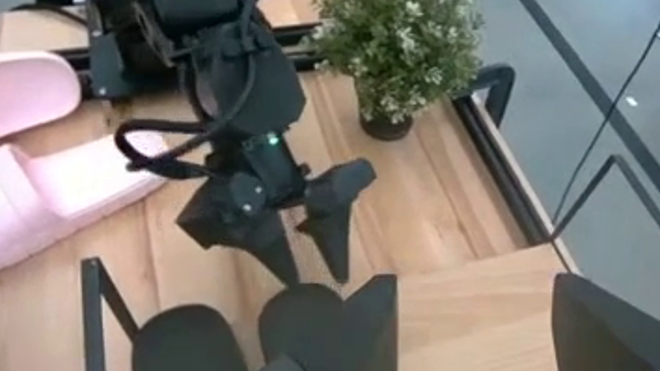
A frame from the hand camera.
**Tell me how far into the scene the surface at 578,334 sits, measured from the camera.**
Measured from the camera, the surface at 578,334 is 3.4 inches away.

**Depth reading at the surface at 556,43?**
From the viewpoint of this photo, the surface at 556,43 is 88.7 inches away.

**What distance is the surface at 99,144 from the camera at?**
The estimated depth of the surface at 99,144 from the camera is 27.0 inches.

**Next, the distance between the surface at 99,144 and the surface at 556,43.**
The estimated distance from the surface at 556,43 to the surface at 99,144 is 78.5 inches.

**how far apart the surface at 41,302 and the surface at 267,79**
The surface at 267,79 lies at a distance from the surface at 41,302 of about 13.3 inches.

**Looking at this photo, what's the depth of the surface at 41,302?**
The surface at 41,302 is at a depth of 23.9 inches.

**Roughly how far is the surface at 263,343 from the surface at 578,334 in the actual scene?**
As the crow flies, the surface at 263,343 to the surface at 578,334 is 17.3 inches.

